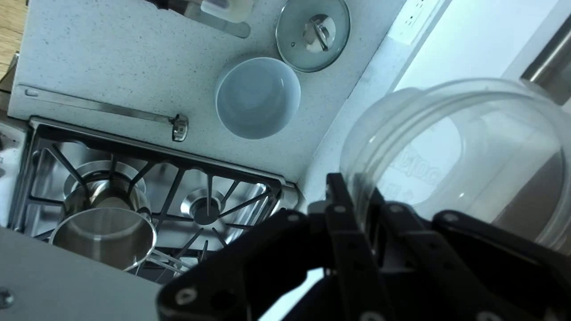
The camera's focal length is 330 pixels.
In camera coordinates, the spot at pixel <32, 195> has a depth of sixty-two centimetres.
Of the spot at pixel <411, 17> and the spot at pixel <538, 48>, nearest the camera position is the spot at pixel <538, 48>.
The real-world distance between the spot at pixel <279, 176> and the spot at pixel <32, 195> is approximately fifty-three centimetres.
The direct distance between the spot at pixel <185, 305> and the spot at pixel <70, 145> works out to sixty-five centimetres.
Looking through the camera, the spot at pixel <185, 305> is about eight centimetres away.
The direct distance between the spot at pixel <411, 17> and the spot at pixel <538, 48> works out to fifty-nine centimetres.
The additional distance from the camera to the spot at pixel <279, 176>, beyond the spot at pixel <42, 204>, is twenty-five centimetres.
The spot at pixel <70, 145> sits sixty-one centimetres from the camera.
